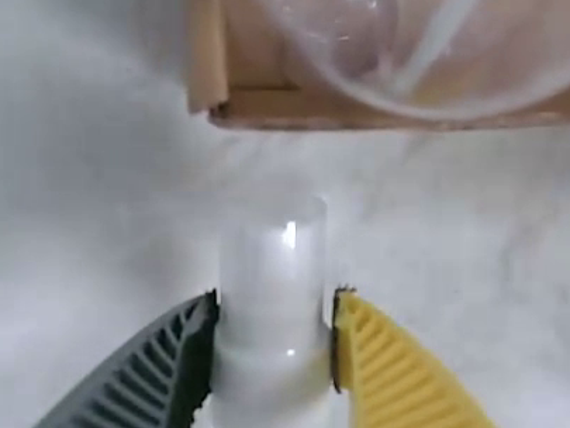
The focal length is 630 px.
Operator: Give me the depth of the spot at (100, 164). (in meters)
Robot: From where the picture was taken, the spot at (100, 164) is about 0.148 m away.
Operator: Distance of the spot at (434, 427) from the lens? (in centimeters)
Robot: Looking through the camera, the spot at (434, 427) is about 9.7 cm away.
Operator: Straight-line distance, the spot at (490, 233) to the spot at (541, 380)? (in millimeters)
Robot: The spot at (490, 233) and the spot at (541, 380) are 45 mm apart.
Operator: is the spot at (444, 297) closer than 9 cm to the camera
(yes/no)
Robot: no
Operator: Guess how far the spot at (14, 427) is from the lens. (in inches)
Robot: Looking through the camera, the spot at (14, 427) is about 6.2 in away.
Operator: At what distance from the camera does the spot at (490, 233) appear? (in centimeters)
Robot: The spot at (490, 233) is at a depth of 16.5 cm.
